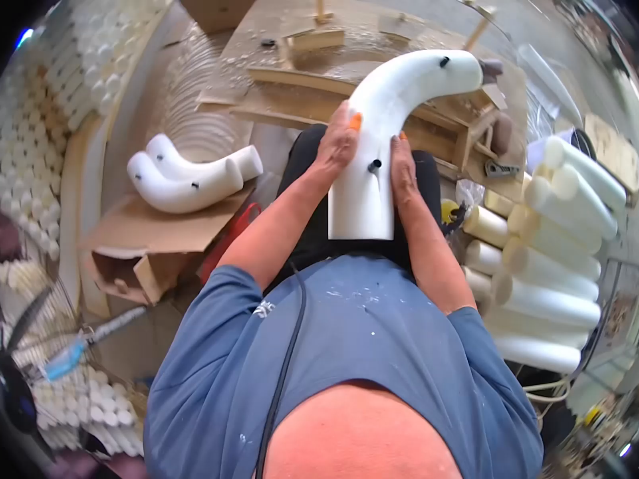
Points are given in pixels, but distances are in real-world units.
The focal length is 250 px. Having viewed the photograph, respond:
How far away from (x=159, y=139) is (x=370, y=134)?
1032mm

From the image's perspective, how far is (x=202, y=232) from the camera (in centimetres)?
71.0

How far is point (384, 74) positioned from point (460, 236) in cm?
83.0

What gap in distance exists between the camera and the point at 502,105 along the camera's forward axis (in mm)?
514

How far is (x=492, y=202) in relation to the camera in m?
0.92

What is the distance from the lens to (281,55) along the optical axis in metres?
0.60

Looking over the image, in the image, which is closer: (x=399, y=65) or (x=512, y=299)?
(x=399, y=65)

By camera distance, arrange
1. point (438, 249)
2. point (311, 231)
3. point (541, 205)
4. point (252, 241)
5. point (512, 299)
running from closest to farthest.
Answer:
point (252, 241) → point (438, 249) → point (311, 231) → point (541, 205) → point (512, 299)

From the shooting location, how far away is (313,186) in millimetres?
379

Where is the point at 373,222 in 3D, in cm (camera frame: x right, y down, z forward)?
(9.5, -3.0, 42.4)

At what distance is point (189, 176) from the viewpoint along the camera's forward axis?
78.5cm

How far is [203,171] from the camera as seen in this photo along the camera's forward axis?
789 millimetres

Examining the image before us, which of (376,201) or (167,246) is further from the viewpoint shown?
(167,246)

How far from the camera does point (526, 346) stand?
0.68 m

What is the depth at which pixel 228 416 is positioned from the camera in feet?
0.48

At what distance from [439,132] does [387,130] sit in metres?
0.30

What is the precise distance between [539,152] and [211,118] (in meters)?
1.78

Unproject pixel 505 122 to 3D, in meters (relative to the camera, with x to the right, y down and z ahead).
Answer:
(0.601, -0.398, 0.563)

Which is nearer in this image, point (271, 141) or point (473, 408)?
point (473, 408)

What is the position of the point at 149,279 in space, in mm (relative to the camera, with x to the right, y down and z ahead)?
(-570, 126, 663)

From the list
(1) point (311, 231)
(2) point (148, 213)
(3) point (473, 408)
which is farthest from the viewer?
(2) point (148, 213)

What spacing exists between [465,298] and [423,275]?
0.09 meters

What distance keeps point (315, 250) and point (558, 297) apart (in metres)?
0.94
